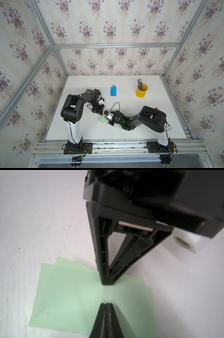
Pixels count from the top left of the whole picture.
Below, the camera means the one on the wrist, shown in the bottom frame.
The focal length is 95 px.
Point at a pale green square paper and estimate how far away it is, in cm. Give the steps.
Position in the image: (85, 302)
Endpoints: (37, 289), (154, 314)
Size in the image = √((154 - 37)² + (314 - 289)²) = 120 px
Actual size ≈ 12.6 cm
Distance = focal length · actual size / size in the image = 95 · 12.6 / 120 = 10.0 cm
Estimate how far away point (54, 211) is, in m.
0.17
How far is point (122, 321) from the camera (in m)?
0.10
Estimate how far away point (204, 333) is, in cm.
10.0
